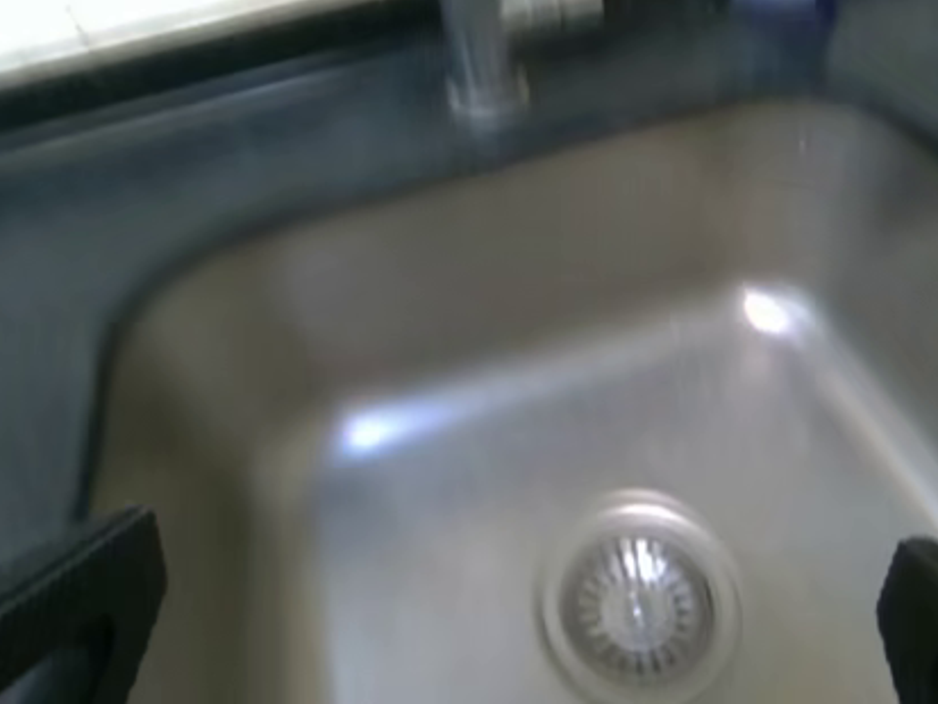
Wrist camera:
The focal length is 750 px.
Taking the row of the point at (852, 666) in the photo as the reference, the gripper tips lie above it.
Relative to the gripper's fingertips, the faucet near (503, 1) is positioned 1.8 cm left, 2.8 cm up and 37.9 cm forward.
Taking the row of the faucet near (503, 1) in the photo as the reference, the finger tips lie below it.
